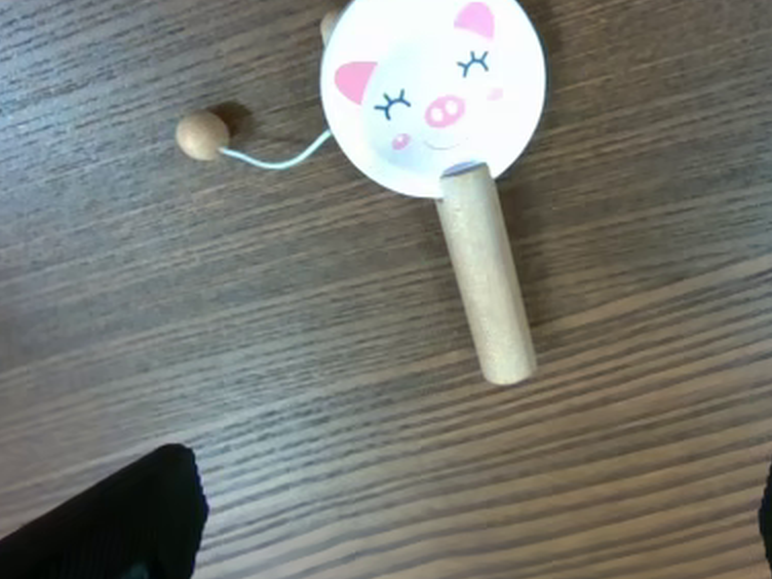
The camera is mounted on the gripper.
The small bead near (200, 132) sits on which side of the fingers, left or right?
left
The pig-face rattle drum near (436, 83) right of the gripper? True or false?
false
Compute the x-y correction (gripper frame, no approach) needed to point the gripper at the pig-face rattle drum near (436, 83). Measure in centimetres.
1.0 cm left / 4.1 cm up
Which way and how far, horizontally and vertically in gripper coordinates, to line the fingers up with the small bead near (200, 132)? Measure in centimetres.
6.6 cm left / 2.9 cm up
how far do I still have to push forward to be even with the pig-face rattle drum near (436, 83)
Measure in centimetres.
7.5 cm
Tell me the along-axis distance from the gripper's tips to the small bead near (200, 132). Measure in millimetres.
80 mm
